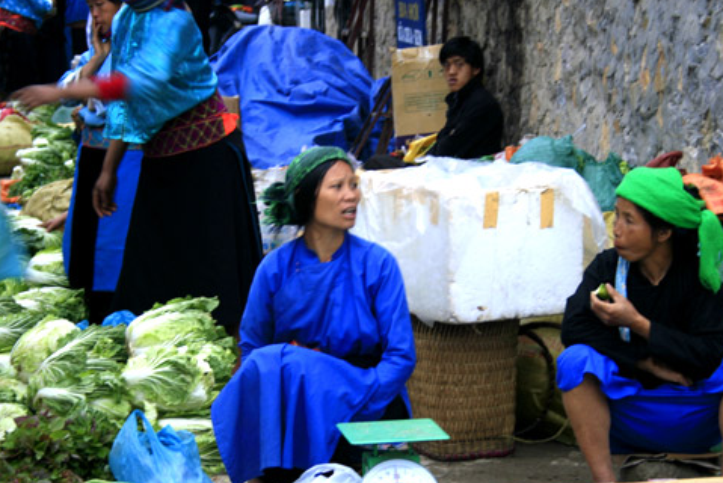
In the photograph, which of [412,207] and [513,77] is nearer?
[412,207]

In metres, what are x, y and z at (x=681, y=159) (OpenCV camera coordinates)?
(1.48, -0.38, 5.14)

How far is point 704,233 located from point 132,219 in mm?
2637

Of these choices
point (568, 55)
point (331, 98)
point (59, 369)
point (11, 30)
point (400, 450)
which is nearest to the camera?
point (400, 450)

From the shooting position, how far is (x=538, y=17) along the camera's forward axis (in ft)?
24.4

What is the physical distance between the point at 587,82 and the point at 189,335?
9.88ft

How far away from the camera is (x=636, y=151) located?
18.7 feet

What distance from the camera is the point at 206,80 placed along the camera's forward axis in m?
4.94

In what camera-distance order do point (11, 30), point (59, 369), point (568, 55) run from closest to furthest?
point (59, 369) < point (568, 55) < point (11, 30)

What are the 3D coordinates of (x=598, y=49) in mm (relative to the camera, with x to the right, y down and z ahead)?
(1342, -1090, 6317)

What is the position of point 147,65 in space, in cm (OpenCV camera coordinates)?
(-89, -73, 463)

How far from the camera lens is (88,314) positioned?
595 centimetres

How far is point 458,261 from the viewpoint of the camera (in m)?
4.34

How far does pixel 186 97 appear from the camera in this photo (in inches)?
190

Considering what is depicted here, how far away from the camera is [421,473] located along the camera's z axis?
322 centimetres

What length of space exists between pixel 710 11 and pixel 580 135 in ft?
5.84

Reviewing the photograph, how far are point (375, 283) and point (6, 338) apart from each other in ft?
7.38

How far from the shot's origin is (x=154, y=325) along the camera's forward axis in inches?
188

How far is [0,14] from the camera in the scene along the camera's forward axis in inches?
470

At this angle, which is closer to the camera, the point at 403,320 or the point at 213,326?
the point at 403,320

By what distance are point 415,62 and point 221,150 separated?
306 centimetres

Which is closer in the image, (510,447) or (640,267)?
(640,267)

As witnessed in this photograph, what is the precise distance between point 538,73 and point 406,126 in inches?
39.9
